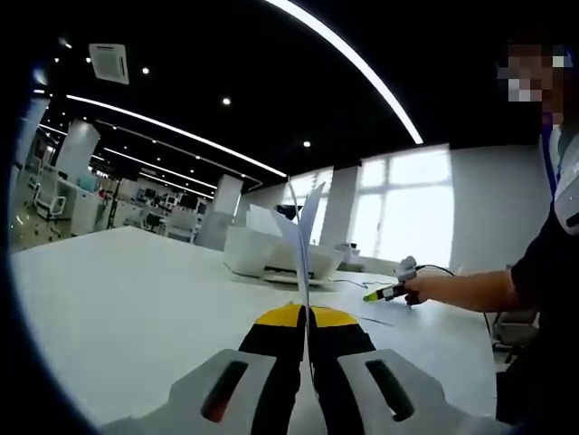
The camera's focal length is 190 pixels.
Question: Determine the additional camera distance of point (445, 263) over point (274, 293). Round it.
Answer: approximately 1.3 meters

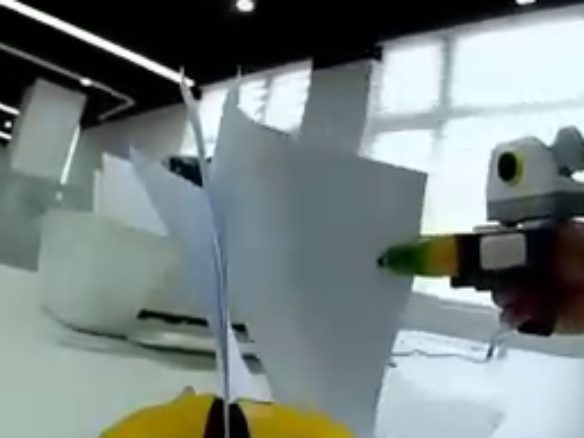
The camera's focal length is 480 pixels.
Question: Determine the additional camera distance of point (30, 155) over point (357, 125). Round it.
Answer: approximately 1.7 meters

